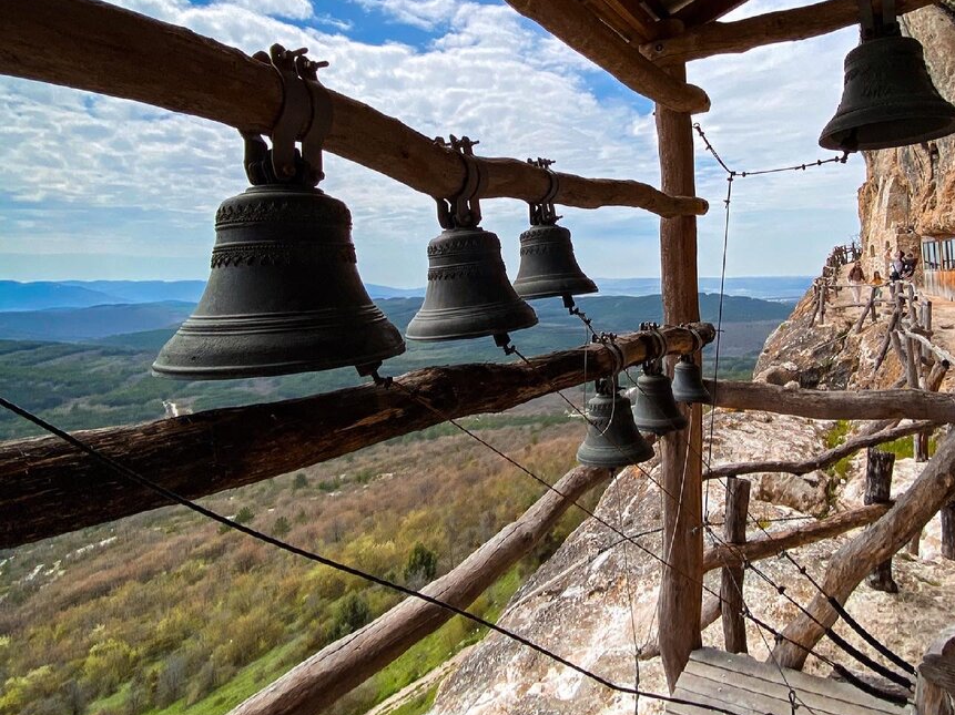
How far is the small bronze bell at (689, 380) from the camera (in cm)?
354.7
